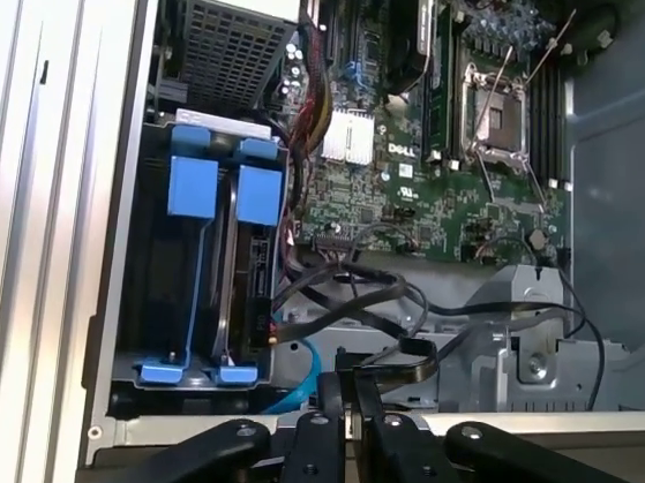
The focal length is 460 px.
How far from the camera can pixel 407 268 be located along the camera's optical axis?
407 millimetres

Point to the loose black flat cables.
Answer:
(384, 297)

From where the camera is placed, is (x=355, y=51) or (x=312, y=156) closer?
(x=312, y=156)

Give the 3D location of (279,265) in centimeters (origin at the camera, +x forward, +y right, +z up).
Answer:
(35.3, -3.3, -1.9)

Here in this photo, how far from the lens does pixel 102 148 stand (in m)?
0.337

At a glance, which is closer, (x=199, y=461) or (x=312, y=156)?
(x=199, y=461)

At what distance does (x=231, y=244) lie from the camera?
0.692ft

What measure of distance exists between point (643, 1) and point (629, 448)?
39.9cm

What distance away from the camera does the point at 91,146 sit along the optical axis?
33.5 centimetres

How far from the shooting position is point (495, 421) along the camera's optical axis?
0.229 metres

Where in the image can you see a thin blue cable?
[310,378]

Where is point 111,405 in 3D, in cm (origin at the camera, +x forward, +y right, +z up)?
(17.1, -8.1, -6.3)

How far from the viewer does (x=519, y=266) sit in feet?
1.102

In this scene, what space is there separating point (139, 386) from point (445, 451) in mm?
131

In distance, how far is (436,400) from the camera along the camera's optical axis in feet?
0.972

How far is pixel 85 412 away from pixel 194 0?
0.588ft

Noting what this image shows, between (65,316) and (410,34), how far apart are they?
0.328 m

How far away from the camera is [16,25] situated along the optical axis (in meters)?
0.321
